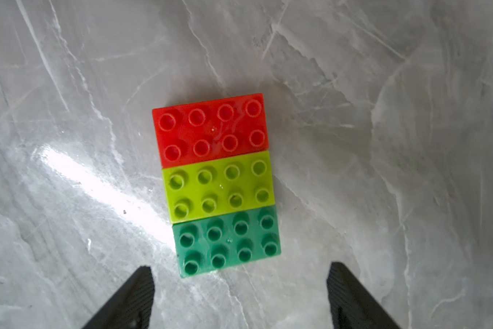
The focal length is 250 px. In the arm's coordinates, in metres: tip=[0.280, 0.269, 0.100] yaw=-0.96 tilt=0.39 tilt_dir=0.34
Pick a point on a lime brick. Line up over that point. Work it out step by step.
Lime brick: pixel (215, 188)
Where the gripper would land: (225, 222)
Error right in the picture ≈ -0.006 m
Error up in the picture ≈ 0.020 m
Picture right, in the arm's axes = (cos(yaw), sin(yaw)) = (cos(-0.96), sin(-0.96)) = (0.574, -0.819)
Picture up, in the arm's axes = (-sin(yaw), cos(yaw)) = (0.819, 0.574)
Move = error right × picture right + error up × picture up = -0.006 × (0.574, -0.819) + 0.020 × (0.819, 0.574) = (0.013, 0.016) m
Goal = tip + move = (0.280, 0.269) + (0.013, 0.016) = (0.293, 0.285) m
Distance to move = √(0.013² + 0.016²) = 0.021 m
Lined up before the move (within 0.02 m)? 0.021 ≥ 0.02, so no
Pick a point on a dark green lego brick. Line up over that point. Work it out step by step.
Dark green lego brick: pixel (232, 239)
Where the gripper would land: (225, 222)
Error right in the picture ≈ 0.005 m
Error up in the picture ≈ -0.011 m
Picture right, in the arm's axes = (cos(yaw), sin(yaw)) = (cos(-0.96), sin(-0.96)) = (0.574, -0.819)
Picture up, in the arm's axes = (-sin(yaw), cos(yaw)) = (0.819, 0.574)
Move = error right × picture right + error up × picture up = 0.005 × (0.574, -0.819) + (-0.011) × (0.819, 0.574) = (-0.006, -0.010) m
Goal = tip + move = (0.280, 0.269) + (-0.006, -0.010) = (0.274, 0.259) m
Distance to move = √((-0.006)² + (-0.010)²) = 0.012 m
Lined up before the move (within 0.02 m)? 0.012 < 0.02, so yes
